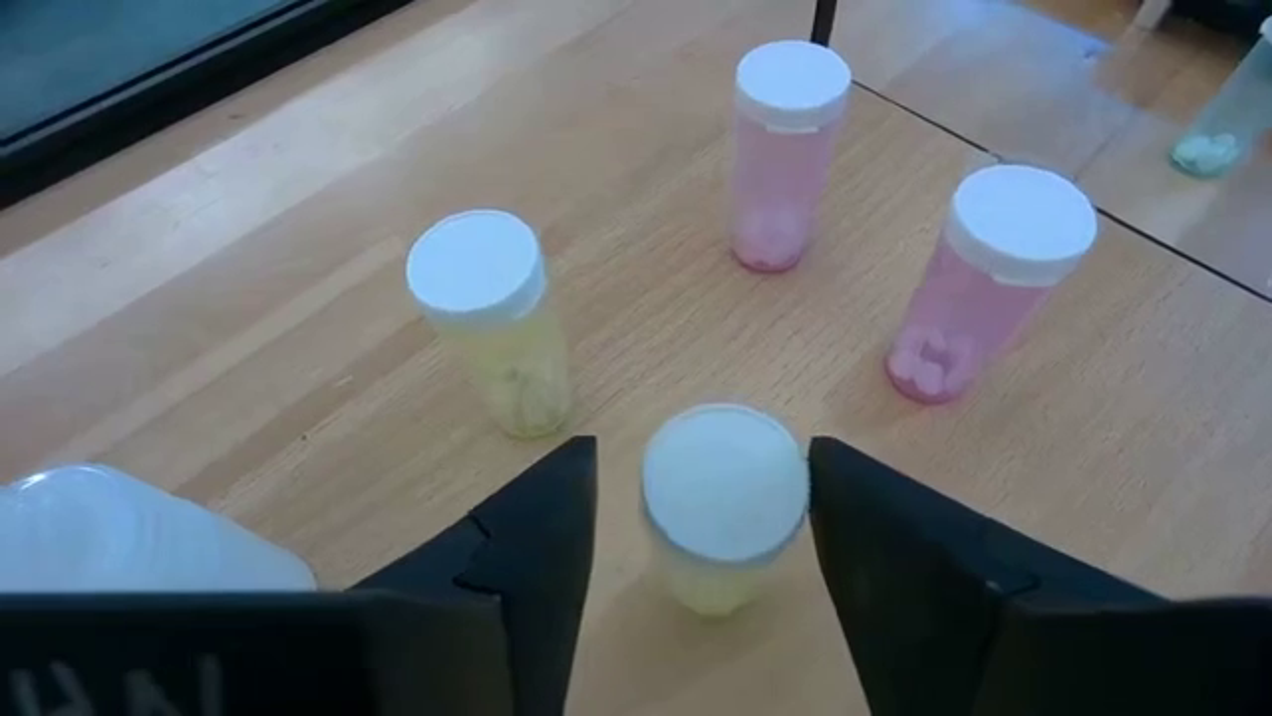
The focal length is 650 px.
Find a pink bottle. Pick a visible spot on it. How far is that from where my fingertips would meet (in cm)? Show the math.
Where the fingertips would meet: pixel (701, 476), depth ≈ 11.0 cm
Pink bottle: pixel (1018, 237), depth ≈ 12.3 cm
Ahead = object depth - fingertip depth = 12.3 - 11.0 = 1.3 cm
Right of the fingertips ≈ 6.2 cm
Down from the fingertips ≈ -4.3 cm
Total distance = √(ahead² + right² + down²) = √(1.3² + 6.2² + (-4.3)²) = 7.7 cm
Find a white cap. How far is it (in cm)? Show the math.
Position in the image: (792, 72)
Edge pixels: (736, 86), (849, 86)
Apparent span = 849 - 736 = 113 px
Physical span ≈ 2.6 cm
Distance from the camera = focal length × physical span / apparent span = 650 × 2.6 / 113 = 15.0 cm
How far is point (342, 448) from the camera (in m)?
0.175
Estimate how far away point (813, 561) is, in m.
0.153
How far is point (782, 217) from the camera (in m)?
0.181
